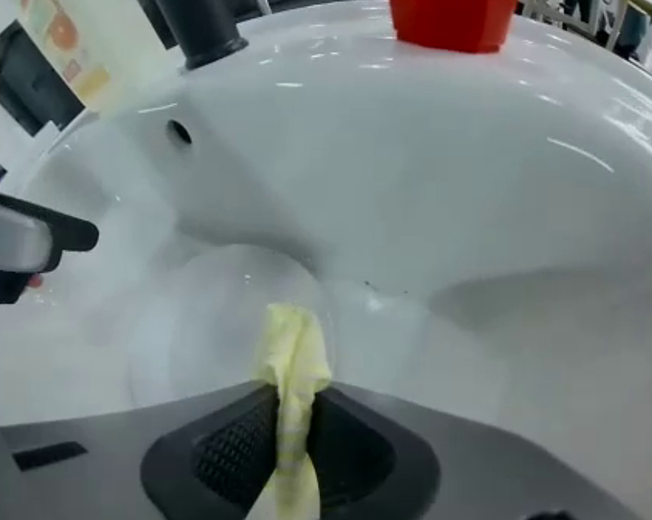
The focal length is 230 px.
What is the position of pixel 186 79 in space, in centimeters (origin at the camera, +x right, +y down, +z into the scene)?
(-8.1, -11.1, 10.5)

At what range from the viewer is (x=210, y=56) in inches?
4.28

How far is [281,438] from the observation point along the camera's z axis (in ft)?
0.285

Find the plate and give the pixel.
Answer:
(207, 309)

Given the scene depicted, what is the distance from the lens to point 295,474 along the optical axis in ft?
0.279

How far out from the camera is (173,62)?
5.45 inches

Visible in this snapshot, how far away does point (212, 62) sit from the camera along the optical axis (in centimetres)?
11.0

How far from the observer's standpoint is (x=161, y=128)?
0.127m

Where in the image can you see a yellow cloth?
(292, 363)

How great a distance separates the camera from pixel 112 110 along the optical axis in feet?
0.433

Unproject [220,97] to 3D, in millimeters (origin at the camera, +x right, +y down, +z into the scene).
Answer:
(-53, -85, 100)

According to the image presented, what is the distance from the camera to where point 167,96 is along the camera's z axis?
0.355 feet
